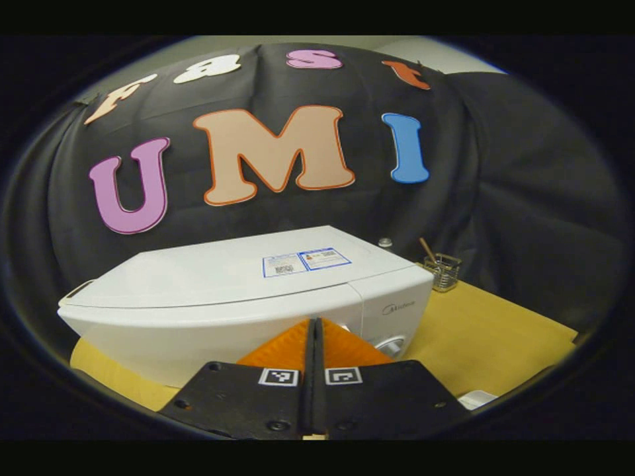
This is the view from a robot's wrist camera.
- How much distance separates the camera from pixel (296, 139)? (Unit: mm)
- Approx. 452 millimeters
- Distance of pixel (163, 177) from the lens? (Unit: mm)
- Approx. 382 millimeters
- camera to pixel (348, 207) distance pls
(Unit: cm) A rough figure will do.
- Approx. 54 centimeters
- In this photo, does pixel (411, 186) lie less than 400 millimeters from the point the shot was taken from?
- No
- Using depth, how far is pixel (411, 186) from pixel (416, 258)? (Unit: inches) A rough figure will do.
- Approx. 11 inches
